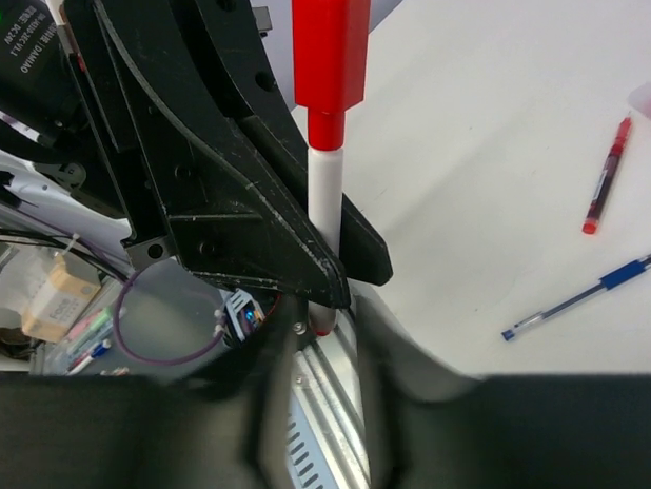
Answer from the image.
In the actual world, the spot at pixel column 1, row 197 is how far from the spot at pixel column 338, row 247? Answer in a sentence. Measured in 3D, the distance from the spot at pixel column 1, row 197 to the spot at pixel column 338, row 247 is 46.1 centimeters.
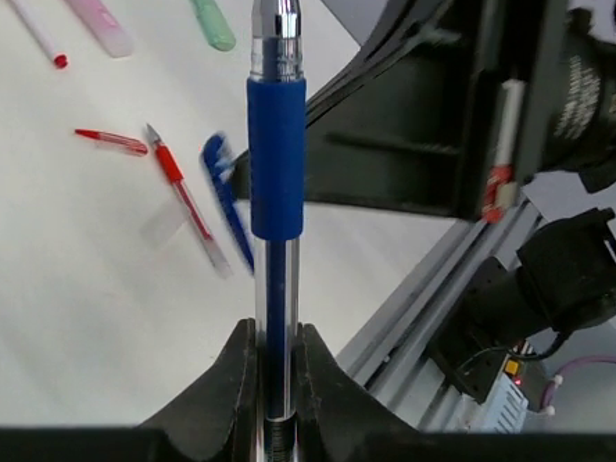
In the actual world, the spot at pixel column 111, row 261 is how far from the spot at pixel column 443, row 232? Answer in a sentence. Measured in 3D, the distance from the spot at pixel column 111, row 261 to the spot at pixel column 443, row 232 is 38.2 centimeters.
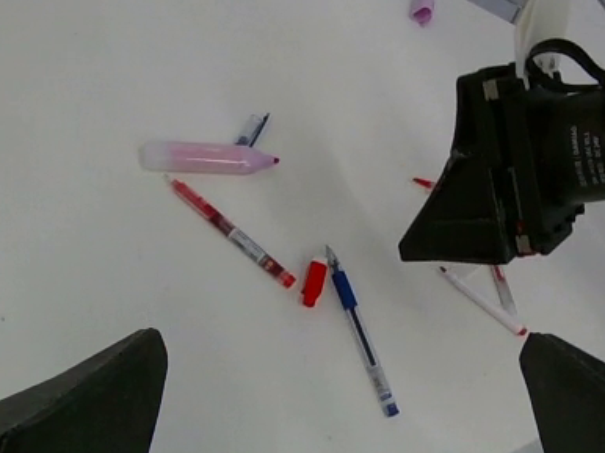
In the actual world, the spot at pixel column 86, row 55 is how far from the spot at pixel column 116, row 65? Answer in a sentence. Measured in 3D, the distance from the spot at pixel column 86, row 55 to the spot at pixel column 116, row 65 is 2.3 centimeters.
